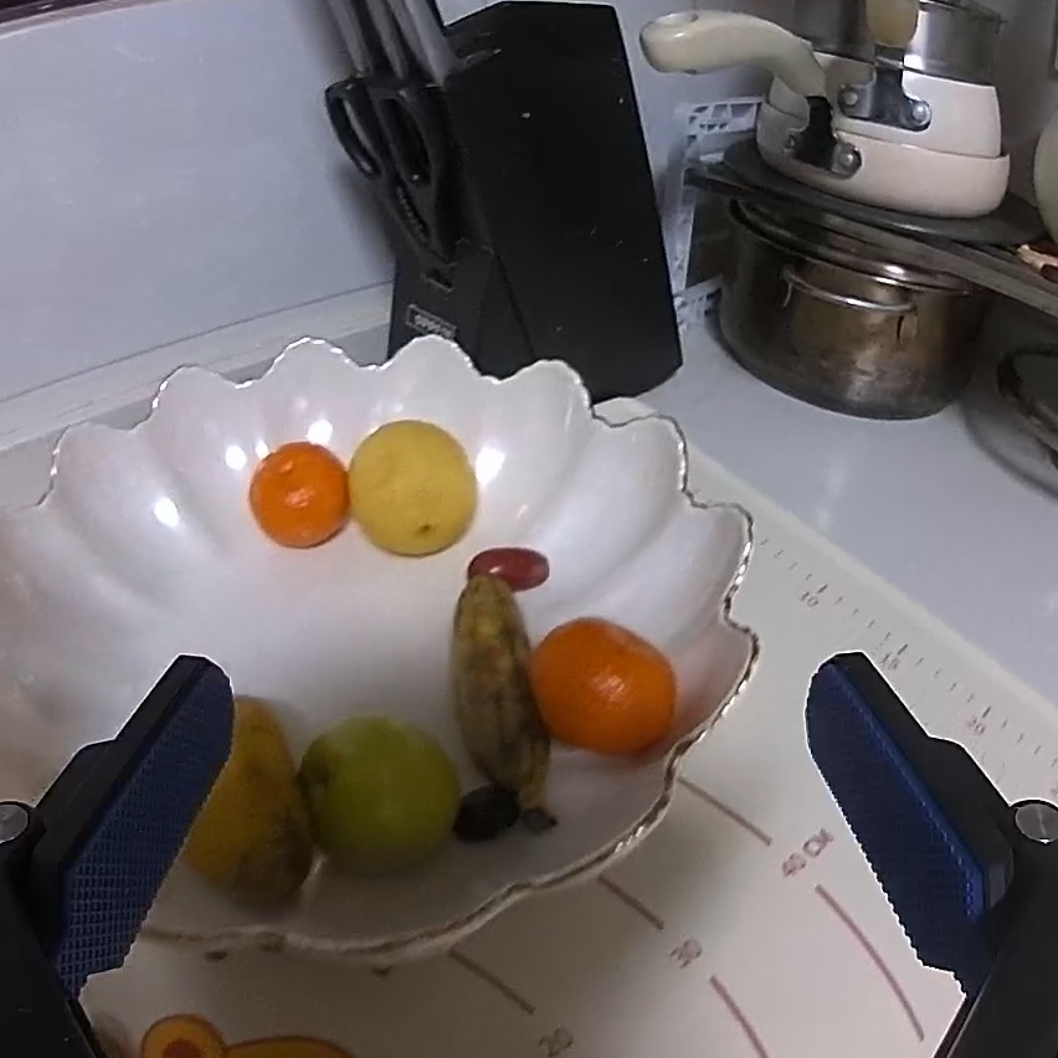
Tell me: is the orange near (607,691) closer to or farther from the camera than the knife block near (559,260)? Closer.
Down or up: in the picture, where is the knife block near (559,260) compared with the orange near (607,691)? Up.
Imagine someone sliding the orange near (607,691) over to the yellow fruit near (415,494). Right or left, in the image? Left.
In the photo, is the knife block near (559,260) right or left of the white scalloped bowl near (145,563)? Right.
